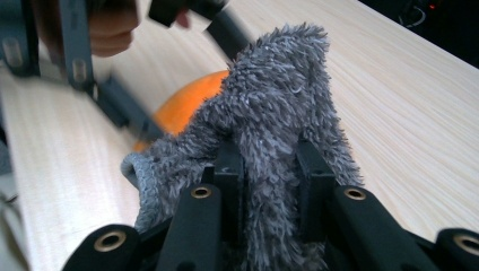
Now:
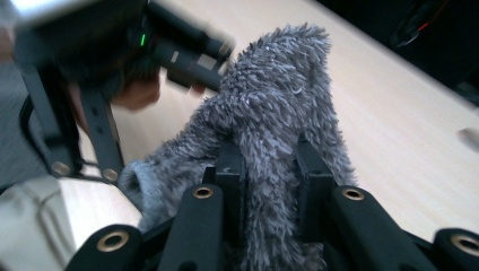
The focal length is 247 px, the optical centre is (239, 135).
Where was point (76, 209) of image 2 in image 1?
[28, 207]
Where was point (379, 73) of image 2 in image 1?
[389, 46]
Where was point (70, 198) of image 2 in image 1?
[22, 194]
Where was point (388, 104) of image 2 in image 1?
[401, 78]
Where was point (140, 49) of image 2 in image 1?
out of view
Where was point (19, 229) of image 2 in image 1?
out of view
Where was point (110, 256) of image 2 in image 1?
on the gripper
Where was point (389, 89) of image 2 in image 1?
[402, 62]
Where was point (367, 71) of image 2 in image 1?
[376, 44]
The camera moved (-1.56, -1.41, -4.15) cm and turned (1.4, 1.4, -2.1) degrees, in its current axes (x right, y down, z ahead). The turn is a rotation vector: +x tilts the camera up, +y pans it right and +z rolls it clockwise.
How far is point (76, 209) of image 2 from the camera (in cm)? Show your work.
Same point in image 1: (28, 207)
Lens distortion: small
With the camera's turn undone = (28, 207) rotated by (-1.4, -1.4, 2.1) degrees = (13, 207)
Disparity in x = 13 − 76 = -63 px
Pixels from centre = 13 − 239 = -226 px
Depth = (focal length × move right − pixels from centre × move ahead) / disparity = (247 × (-1.56) − (-226) × (-4.15)) / (-63) = (-385.32 − 937.9) / (-63) = -1323.22 / (-63) = 21.0 cm
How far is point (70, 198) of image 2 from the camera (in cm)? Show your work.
Same point in image 1: (22, 194)
Lens distortion: small
With the camera's turn undone = (22, 194) rotated by (-1.4, -1.4, 2.1) degrees = (8, 193)
Disparity in x = 8 − 70 = -62 px
Pixels from centre = 8 − 239 = -231 px
Depth = (focal length × move right − pixels from centre × move ahead) / disparity = (247 × (-1.56) − (-231) × (-4.15)) / (-62) = (-385.32 − 958.65) / (-62) = -1343.97 / (-62) = 21.7 cm
